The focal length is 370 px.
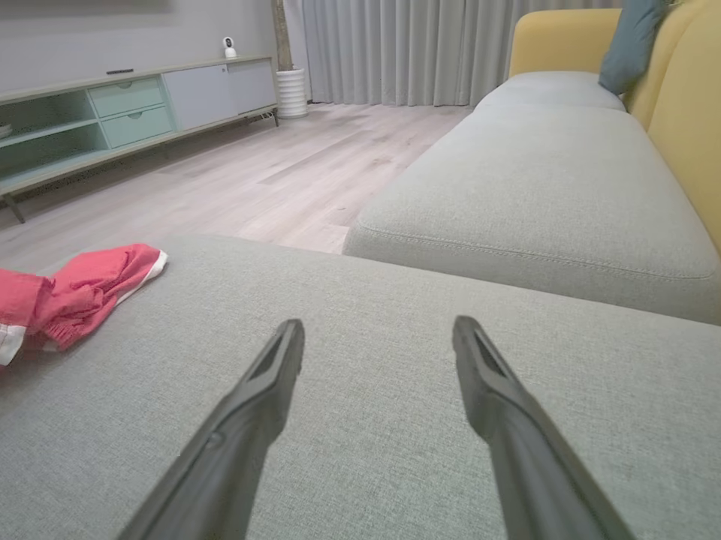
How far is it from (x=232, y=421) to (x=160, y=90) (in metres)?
2.617

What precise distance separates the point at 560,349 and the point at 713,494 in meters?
0.126

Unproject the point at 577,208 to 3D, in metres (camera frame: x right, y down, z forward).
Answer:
(0.327, -0.093, 0.551)

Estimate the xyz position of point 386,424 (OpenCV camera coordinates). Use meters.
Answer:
(0.017, 0.101, 0.234)

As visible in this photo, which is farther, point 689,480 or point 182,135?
point 182,135

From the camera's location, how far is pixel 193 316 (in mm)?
362

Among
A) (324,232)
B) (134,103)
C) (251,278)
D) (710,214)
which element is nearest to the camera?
(251,278)

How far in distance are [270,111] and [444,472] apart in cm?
360.8

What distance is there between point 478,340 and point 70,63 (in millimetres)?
2762

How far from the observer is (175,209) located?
1692mm

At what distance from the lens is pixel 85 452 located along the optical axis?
24.1 cm

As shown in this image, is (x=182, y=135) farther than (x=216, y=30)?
No

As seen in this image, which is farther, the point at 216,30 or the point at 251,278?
the point at 216,30

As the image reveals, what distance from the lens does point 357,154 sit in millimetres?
2269

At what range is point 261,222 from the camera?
1513 millimetres

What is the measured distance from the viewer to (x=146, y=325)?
1.170 feet

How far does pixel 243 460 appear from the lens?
0.217ft

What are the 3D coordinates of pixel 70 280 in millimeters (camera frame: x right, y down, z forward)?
(-307, 12, 395)

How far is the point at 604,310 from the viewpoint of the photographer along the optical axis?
0.333m

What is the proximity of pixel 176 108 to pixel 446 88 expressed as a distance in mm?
2344

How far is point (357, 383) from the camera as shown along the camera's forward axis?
10.46 inches

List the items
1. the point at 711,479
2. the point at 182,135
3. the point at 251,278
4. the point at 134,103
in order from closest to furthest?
the point at 711,479 < the point at 251,278 < the point at 134,103 < the point at 182,135

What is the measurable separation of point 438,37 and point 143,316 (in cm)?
370.5
